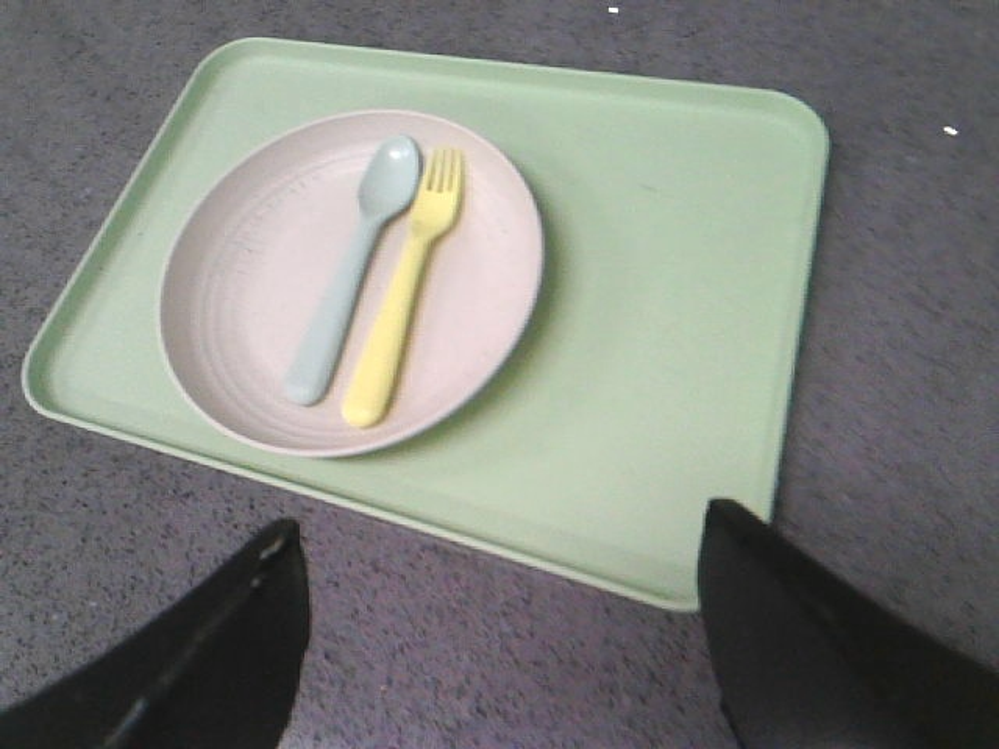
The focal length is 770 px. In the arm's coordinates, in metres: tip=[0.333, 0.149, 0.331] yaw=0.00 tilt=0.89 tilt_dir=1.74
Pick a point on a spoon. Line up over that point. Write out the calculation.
Spoon: pixel (391, 180)
Spot straight below the gripper: (632, 704)
Error right in the image ≈ -0.104 m
Error up in the image ≈ 0.268 m
Image right, in the arm's axes = (cos(yaw), sin(yaw)) = (cos(0.00), sin(0.00)) = (1.000, 0.000)
Image up, in the arm's axes = (-sin(yaw), cos(yaw)) = (0.000, 1.000)
Move = error right * image right + error up * image up = -0.104 * (1.000, 0.000) + 0.268 * (0.000, 1.000) = (-0.104, 0.268) m
Goal = tip + move = (0.333, 0.149) + (-0.104, 0.268) = (0.229, 0.417) m
Distance to move = sqrt((-0.104)^2 + 0.268^2) = 0.287 m
Lined up already (within 0.02 m)? 0.287 >= 0.02, so no
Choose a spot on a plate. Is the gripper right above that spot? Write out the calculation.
Plate: pixel (255, 258)
Spot straight below the gripper: (632, 704)
Error right in the image ≈ -0.185 m
Error up in the image ≈ 0.233 m
Image right, in the arm's axes = (cos(yaw), sin(yaw)) = (cos(0.00), sin(0.00)) = (1.000, 0.000)
Image up, in the arm's axes = (-sin(yaw), cos(yaw)) = (0.000, 1.000)
Move = error right * image right + error up * image up = -0.185 * (1.000, 0.000) + 0.233 * (0.000, 1.000) = (-0.185, 0.233) m
Goal = tip + move = (0.333, 0.149) + (-0.185, 0.233) = (0.148, 0.382) m
Distance to move = sqrt((-0.185)^2 + 0.233^2) = 0.298 m
Lined up (within 0.02 m)? 0.298 >= 0.02, so no
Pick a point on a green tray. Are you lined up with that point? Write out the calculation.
Green tray: pixel (636, 406)
Spot straight below the gripper: (632, 704)
Error right in the image ≈ 0.015 m
Error up in the image ≈ 0.122 m
Image right, in the arm's axes = (cos(yaw), sin(yaw)) = (cos(0.00), sin(0.00)) = (1.000, 0.000)
Image up, in the arm's axes = (-sin(yaw), cos(yaw)) = (0.000, 1.000)
Move = error right * image right + error up * image up = 0.015 * (1.000, 0.000) + 0.122 * (0.000, 1.000) = (0.015, 0.122) m
Goal = tip + move = (0.333, 0.149) + (0.015, 0.122) = (0.348, 0.271) m
Distance to move = sqrt(0.015^2 + 0.122^2) = 0.123 m
Lined up (within 0.02 m)? 0.123 >= 0.02, so no
